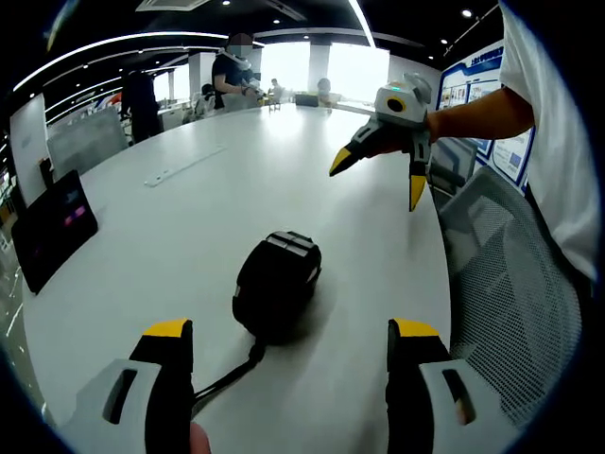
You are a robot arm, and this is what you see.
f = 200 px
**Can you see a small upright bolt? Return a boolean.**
false

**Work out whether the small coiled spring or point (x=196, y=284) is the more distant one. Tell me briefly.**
I can't find the small coiled spring in this picture.

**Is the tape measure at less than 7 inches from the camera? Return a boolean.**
true

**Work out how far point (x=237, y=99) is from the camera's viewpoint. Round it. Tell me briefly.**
Depth: 48 inches.

